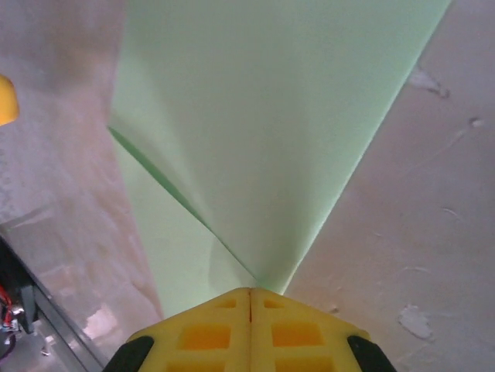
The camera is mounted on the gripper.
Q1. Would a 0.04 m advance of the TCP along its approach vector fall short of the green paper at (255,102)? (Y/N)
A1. N

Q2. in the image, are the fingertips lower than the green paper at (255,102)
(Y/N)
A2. Y

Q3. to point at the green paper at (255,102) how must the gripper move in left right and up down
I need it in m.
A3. right 0.002 and up 0.058

